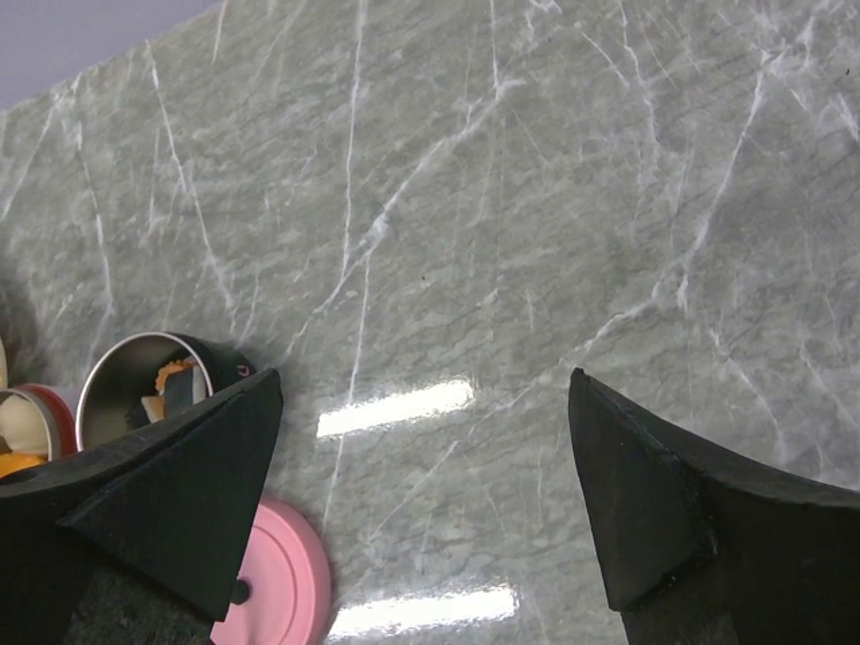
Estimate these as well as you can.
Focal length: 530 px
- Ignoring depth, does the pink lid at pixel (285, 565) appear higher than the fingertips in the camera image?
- No.
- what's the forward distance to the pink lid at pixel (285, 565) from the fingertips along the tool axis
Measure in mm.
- Roughly 18 millimeters.
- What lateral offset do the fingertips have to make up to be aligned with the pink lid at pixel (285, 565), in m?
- 0.099 meters left or so.
